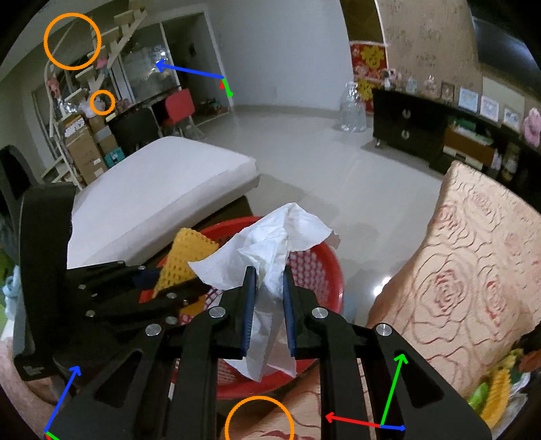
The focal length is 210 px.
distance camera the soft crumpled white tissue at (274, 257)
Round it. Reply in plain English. 5 inches or so.
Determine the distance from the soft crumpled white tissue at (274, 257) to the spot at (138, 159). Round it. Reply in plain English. Around 34 inches.
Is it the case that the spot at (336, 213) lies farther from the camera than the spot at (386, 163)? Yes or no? no
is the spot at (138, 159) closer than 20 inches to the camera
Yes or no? no
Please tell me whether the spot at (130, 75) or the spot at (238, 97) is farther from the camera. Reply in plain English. The spot at (238, 97) is deeper.
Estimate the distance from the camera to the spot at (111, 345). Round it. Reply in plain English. The spot at (111, 345) sits about 3 inches away.
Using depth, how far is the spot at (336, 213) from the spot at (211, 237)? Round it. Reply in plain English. Estimated: 29 inches.
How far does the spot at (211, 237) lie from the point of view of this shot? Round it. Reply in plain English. The camera is 11 inches from the spot at (211, 237).
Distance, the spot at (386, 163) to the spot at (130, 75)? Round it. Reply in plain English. Somewhere around 137 inches.
